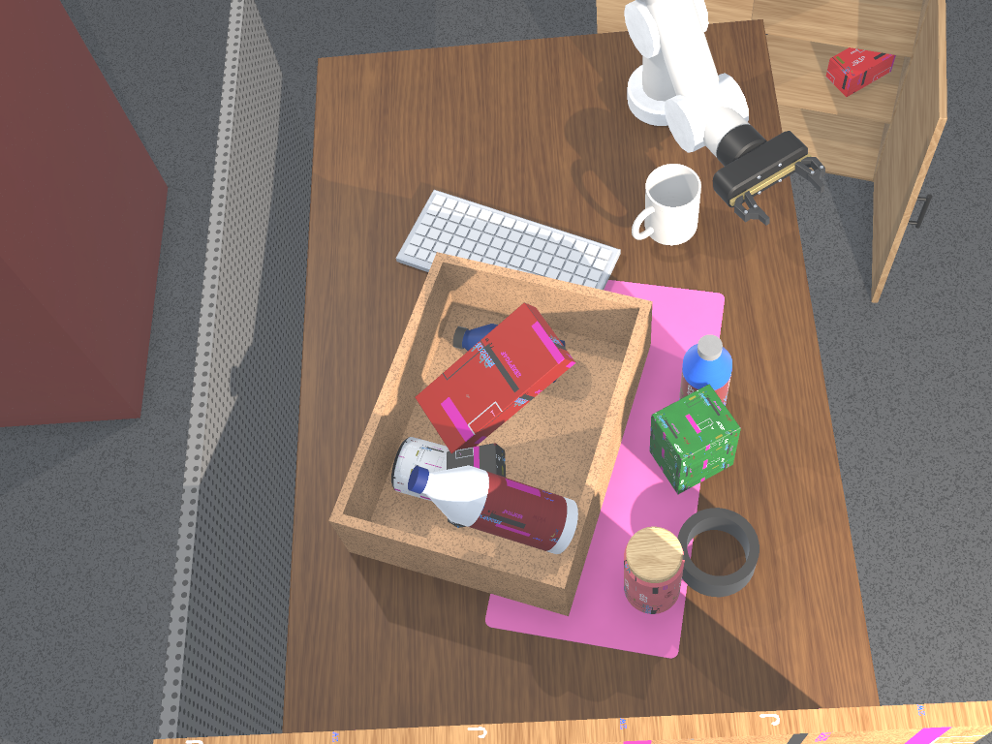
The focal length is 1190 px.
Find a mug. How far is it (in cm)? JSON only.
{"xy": [669, 193], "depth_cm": 173.8}
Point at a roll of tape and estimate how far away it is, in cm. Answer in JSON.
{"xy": [727, 525], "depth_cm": 150.3}
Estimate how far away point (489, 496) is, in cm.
136.3
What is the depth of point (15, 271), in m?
2.175
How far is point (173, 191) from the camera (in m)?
3.029
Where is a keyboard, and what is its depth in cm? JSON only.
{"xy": [504, 242], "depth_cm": 173.7}
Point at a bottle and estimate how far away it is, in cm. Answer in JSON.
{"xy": [500, 506], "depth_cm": 136.7}
